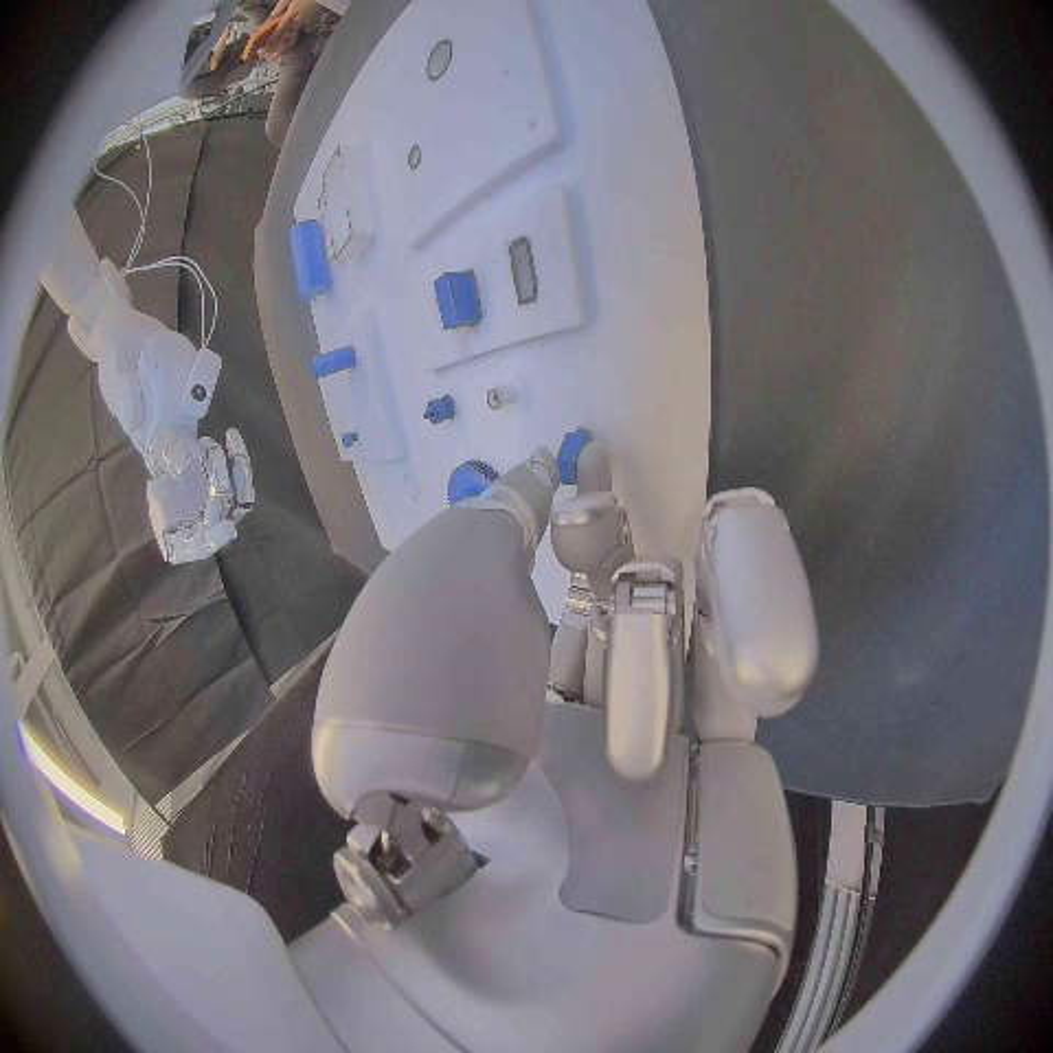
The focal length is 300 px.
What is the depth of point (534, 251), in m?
0.110
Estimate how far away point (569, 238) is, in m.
0.100
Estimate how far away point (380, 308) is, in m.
0.192
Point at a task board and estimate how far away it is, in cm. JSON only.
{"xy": [556, 286], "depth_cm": 11.3}
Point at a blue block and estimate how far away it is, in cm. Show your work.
Position in the image: (455, 299)
Endpoints: (453, 274), (462, 326)
Size in pixels = √((462 - 453)² + (326 - 274)²) = 53 px
Actual size ≈ 2.2 cm
Distance from the camera = focal length · actual size / size in pixels = 300 · 2.2 / 53 = 12.5 cm
